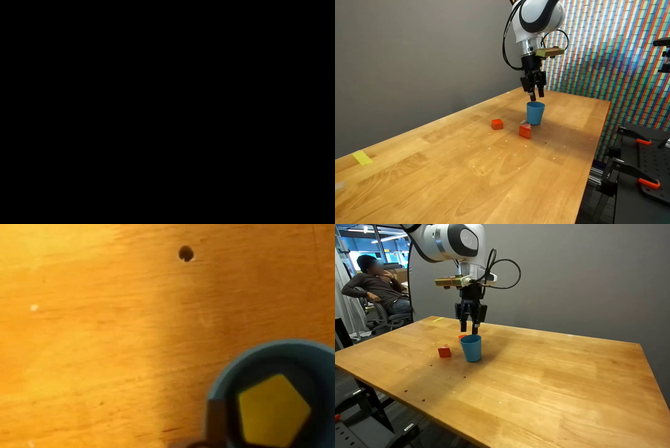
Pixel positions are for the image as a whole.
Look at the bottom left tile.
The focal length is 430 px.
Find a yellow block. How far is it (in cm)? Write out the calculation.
Location: (272, 412)
Opposite edges: (248, 388), (291, 441)
Apparent span = √((291 − 248)² + (441 − 388)²) = 68 px
True span ≈ 3.9 cm
Depth = focal length × true span / apparent span = 430 × 3.9 / 68 = 24.7 cm
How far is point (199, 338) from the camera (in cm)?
28.6
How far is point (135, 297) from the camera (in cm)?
28.6
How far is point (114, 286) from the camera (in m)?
0.286
